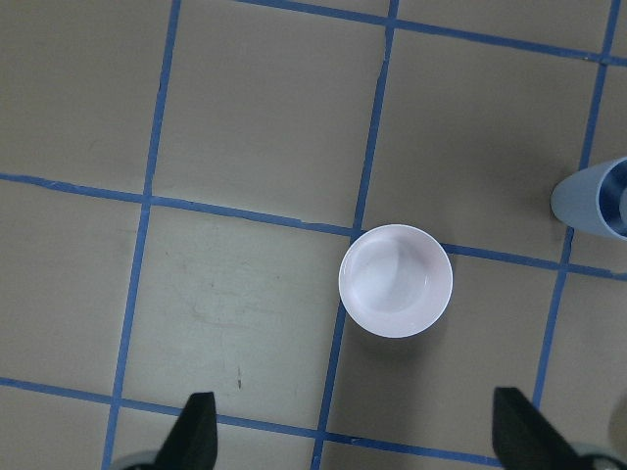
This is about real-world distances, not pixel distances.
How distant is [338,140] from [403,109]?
8.0 centimetres

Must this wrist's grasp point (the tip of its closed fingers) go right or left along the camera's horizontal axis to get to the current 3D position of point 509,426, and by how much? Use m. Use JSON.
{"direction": "right", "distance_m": 0.045}

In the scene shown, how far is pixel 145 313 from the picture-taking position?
1.695 feet

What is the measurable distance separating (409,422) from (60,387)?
40.4 centimetres

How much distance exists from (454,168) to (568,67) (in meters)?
0.170

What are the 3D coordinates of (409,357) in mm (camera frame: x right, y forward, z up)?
(104, 519, -142)

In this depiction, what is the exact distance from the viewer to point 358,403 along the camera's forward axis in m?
0.521

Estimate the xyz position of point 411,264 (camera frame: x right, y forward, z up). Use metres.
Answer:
(0.106, 0.509, -0.035)

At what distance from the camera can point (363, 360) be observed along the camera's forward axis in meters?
0.519

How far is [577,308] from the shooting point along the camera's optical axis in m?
0.516

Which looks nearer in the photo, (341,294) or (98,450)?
(341,294)

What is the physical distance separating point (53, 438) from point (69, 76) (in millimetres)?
414

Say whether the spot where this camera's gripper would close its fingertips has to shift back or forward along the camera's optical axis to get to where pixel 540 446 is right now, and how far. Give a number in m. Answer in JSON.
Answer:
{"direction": "back", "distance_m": 0.046}

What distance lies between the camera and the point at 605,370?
1.705ft

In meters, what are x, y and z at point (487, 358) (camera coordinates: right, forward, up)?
(0.194, 0.519, -0.143)

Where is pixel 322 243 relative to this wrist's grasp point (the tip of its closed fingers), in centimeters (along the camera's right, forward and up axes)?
(-0.6, 35.2, 4.8)

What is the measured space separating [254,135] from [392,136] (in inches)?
6.08

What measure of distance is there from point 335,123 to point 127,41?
0.248 m

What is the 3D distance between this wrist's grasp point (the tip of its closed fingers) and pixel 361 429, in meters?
0.401

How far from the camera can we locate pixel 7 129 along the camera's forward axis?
19.94 inches

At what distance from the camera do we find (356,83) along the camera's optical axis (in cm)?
50.4

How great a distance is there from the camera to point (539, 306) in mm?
516

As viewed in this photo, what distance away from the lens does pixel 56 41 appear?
50.2 cm
